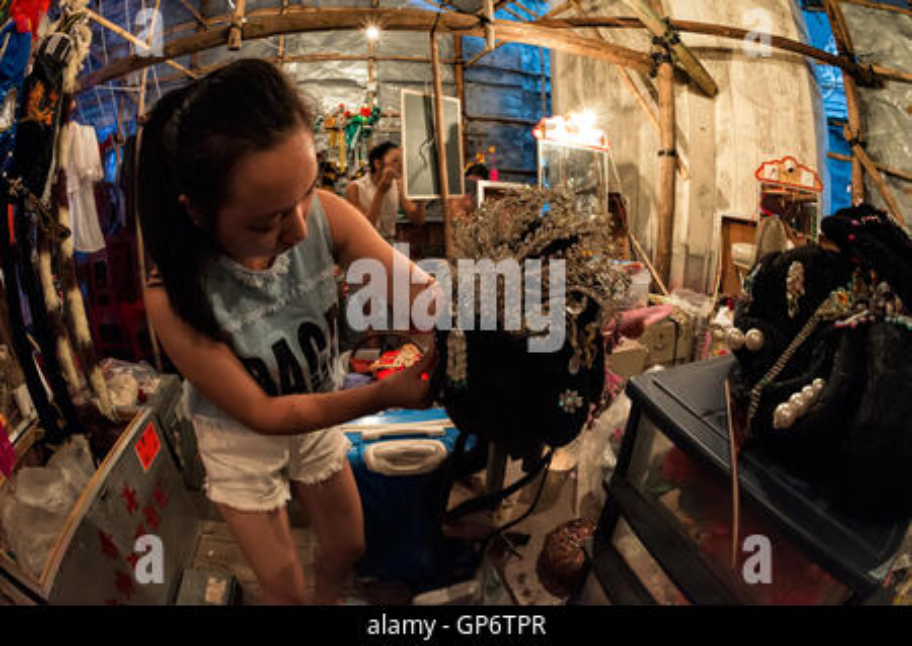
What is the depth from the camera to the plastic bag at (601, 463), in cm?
103.5
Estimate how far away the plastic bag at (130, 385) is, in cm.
126.1
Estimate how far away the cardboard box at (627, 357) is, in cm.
181.3
